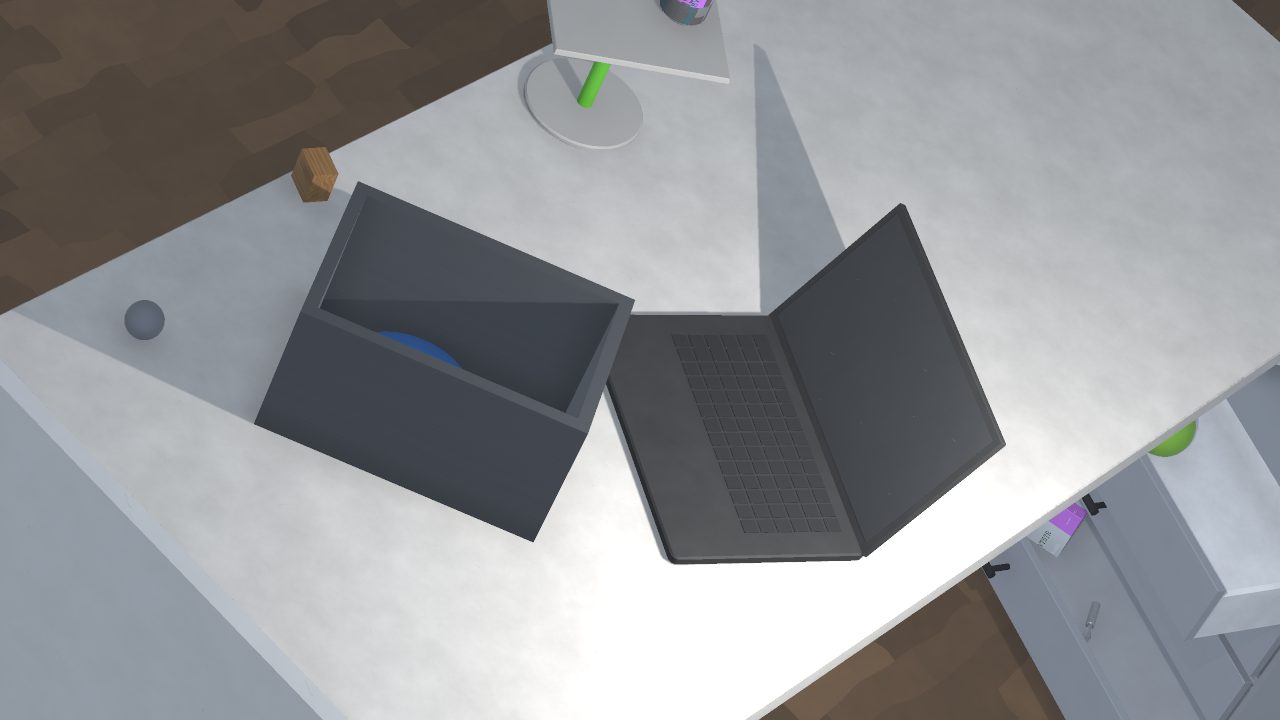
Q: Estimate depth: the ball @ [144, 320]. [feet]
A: 14
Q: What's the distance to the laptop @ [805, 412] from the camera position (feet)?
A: 14
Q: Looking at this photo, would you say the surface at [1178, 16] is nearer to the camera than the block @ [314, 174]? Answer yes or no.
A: no
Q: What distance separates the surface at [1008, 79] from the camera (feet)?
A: 16
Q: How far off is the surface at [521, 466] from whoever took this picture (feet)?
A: 13
